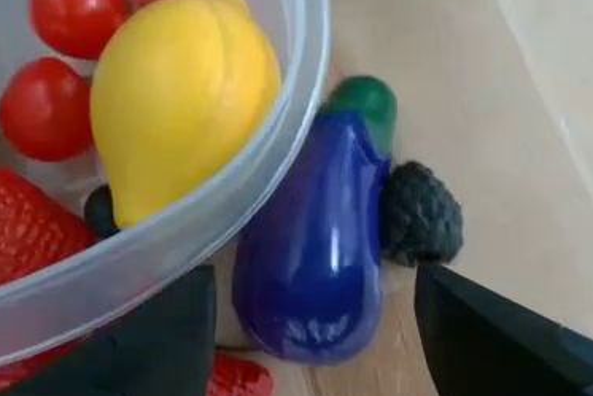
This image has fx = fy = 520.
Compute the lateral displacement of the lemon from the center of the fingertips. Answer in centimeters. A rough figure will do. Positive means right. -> -3
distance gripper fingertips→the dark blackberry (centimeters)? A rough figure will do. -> 3
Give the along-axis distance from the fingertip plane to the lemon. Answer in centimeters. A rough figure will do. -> 1
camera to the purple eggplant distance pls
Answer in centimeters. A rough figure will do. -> 11
